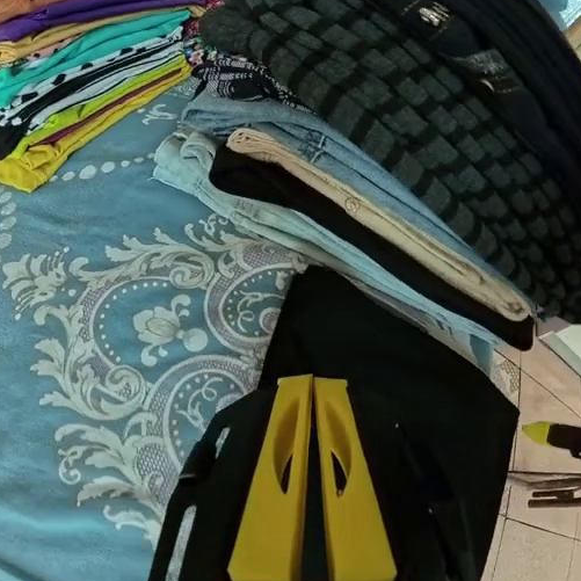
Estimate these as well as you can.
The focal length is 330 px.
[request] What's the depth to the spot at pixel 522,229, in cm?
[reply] 27.4 cm
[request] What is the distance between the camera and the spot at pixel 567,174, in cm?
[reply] 21.8 cm
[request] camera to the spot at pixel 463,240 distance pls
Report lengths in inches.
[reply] 11.5 in
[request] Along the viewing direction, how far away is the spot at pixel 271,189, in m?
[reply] 0.349 m
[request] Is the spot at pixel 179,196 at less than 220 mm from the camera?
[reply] no
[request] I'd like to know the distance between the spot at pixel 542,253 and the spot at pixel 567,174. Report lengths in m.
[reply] 0.095 m
